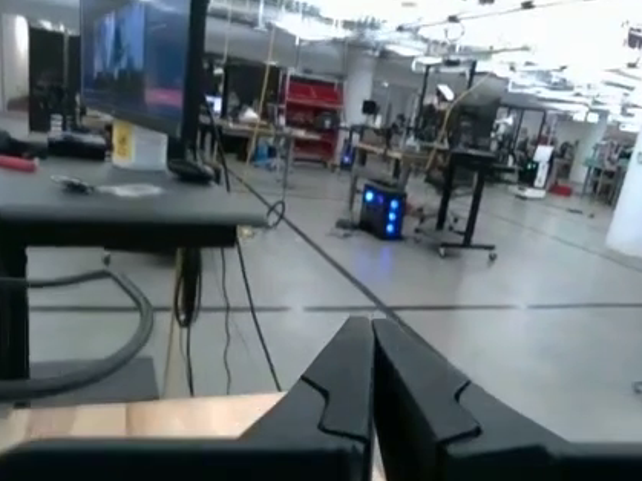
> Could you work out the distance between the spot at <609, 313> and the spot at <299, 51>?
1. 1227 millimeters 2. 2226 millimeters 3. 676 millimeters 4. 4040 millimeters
4. 4040 millimeters
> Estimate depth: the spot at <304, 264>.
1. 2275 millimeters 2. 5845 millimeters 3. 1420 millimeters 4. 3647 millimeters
4. 3647 millimeters
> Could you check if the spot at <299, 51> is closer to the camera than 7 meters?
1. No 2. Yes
2. Yes
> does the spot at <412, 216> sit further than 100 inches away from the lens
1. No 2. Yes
2. Yes
